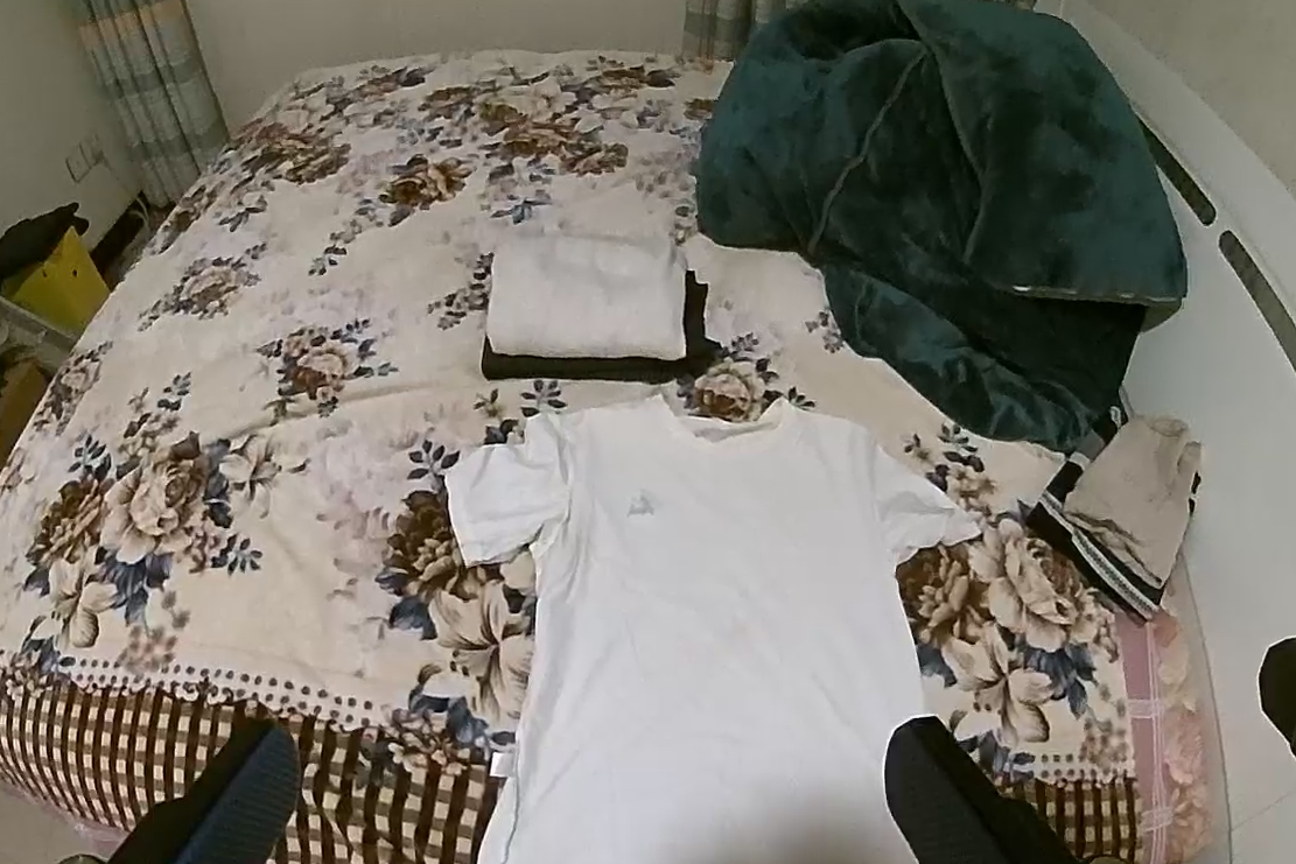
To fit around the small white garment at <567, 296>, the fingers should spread 25cm.
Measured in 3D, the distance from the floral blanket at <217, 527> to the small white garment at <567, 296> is 54cm.
